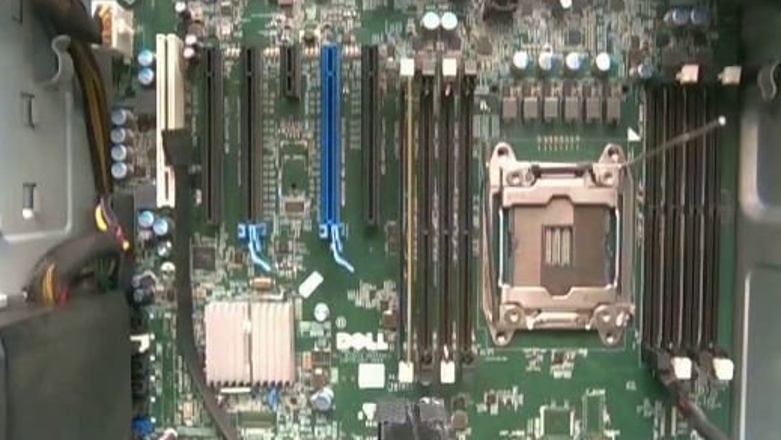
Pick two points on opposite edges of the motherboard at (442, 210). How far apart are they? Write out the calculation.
Actual size: about 30.4 cm
Endpoints: (137, 212), (732, 210)
Apparent size = sqrt((732 - 137)^2 + (212 - 210)^2) = 595 px
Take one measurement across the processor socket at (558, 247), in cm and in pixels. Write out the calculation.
Actual size: about 8.4 cm
Endpoints: (558, 328), (560, 162)
Apparent size = sqrt((560 - 558)^2 + (328 - 162)^2) = 166 px
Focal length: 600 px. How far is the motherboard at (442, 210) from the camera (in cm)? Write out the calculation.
Distance from the camera = focal length * actual size / apparent size = 600 * 30.4 / 595 = 30.7 cm
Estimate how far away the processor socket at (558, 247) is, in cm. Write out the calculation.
Distance from the camera = focal length * actual size / apparent size = 600 * 8.4 / 166 = 30.4 cm
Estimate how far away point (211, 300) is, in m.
0.308
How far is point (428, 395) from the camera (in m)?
0.307
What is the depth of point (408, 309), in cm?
28.9
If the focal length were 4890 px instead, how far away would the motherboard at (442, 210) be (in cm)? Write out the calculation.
Distance from the camera = focal length * actual size / apparent size = 4890 * 30.4 / 595 = 249.8 cm
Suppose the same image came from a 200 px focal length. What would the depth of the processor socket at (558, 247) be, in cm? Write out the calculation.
Distance from the camera = focal length * actual size / apparent size = 200 * 8.4 / 166 = 10.1 cm
